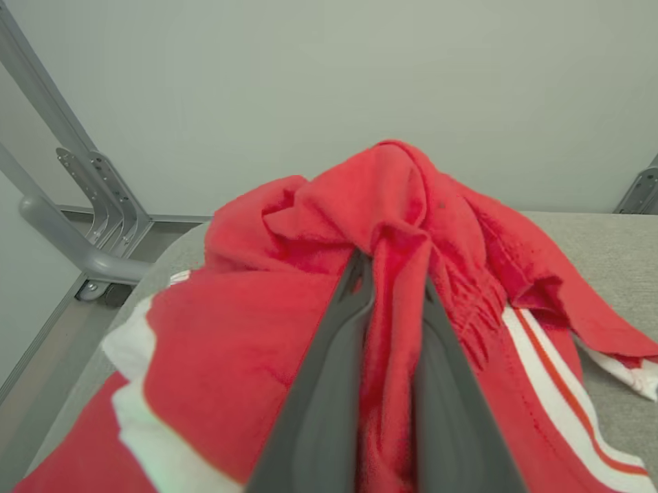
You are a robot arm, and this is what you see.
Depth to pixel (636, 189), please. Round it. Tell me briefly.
Looks like 50 cm.

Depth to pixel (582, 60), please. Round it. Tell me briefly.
Looks like 39 cm.

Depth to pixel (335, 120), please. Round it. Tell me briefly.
Looks like 52 cm.

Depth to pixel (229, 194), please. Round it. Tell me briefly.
Looks like 67 cm.

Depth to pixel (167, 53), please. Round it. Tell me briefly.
Looks like 49 cm.

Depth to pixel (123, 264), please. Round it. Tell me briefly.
Looks like 67 cm.

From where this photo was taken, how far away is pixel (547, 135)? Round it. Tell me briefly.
Approximately 47 cm.

